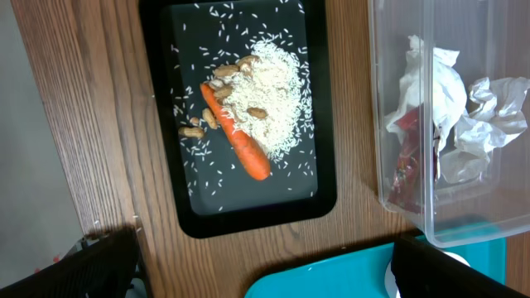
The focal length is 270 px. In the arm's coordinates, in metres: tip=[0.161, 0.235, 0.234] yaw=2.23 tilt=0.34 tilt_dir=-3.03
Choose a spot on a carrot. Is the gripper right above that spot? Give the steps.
Carrot: pixel (252, 158)
Where the gripper would land: (229, 145)
Gap right in the picture ≈ 0.025 m
Gap up in the picture ≈ -0.013 m
Picture right, in the arm's axes = (cos(yaw), sin(yaw)) = (cos(2.23), sin(2.23)) = (-0.612, 0.790)
Picture up, in the arm's axes = (-sin(yaw), cos(yaw)) = (-0.790, -0.612)
Move = gap right × picture right + gap up × picture up = 0.025 × (-0.612, 0.790) + (-0.013) × (-0.790, -0.612) = (-0.005, 0.028) m
Target = tip + move = (0.161, 0.235) + (-0.005, 0.028) = (0.156, 0.263) m
Distance to move = √((-0.005)² + 0.028²) = 0.028 m
Lined up (within 0.02 m)? 0.028 ≥ 0.02, so no
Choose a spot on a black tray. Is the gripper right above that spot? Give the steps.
Black tray: pixel (251, 204)
Where the gripper would land: (229, 145)
Gap right in the picture ≈ 0.026 m
Gap up in the picture ≈ -0.077 m
Picture right, in the arm's axes = (cos(yaw), sin(yaw)) = (cos(2.23), sin(2.23)) = (-0.612, 0.790)
Picture up, in the arm's axes = (-sin(yaw), cos(yaw)) = (-0.790, -0.612)
Move = gap right × picture right + gap up × picture up = 0.026 × (-0.612, 0.790) + (-0.077) × (-0.790, -0.612) = (0.045, 0.068) m
Target = tip + move = (0.161, 0.235) + (0.045, 0.068) = (0.206, 0.303) m
Distance to move = √(0.045² + 0.068²) = 0.082 m
Lined up (within 0.02 m)? 0.082 ≥ 0.02, so no
